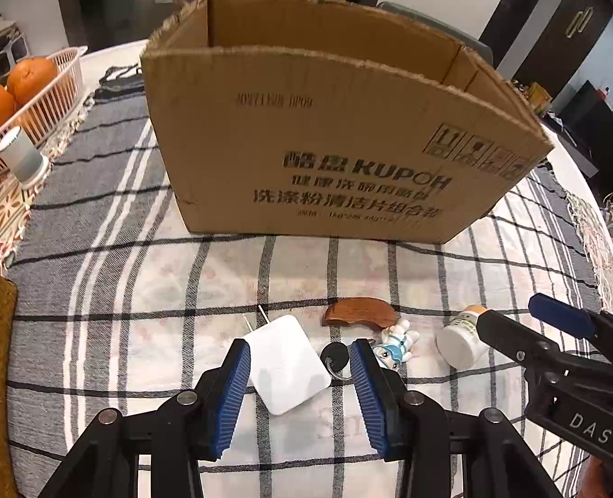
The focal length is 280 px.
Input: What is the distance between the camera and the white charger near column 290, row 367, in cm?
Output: 16 centimeters.
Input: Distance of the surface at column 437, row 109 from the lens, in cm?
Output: The depth is 11 centimeters.
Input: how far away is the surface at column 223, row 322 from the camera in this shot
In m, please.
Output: It's roughly 0.18 meters from the lens.
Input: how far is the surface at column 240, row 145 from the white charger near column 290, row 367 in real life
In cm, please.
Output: That's roughly 13 centimeters.
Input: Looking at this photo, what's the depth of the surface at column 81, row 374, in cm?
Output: Its depth is about 14 centimeters.
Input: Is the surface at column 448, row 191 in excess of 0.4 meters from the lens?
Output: no
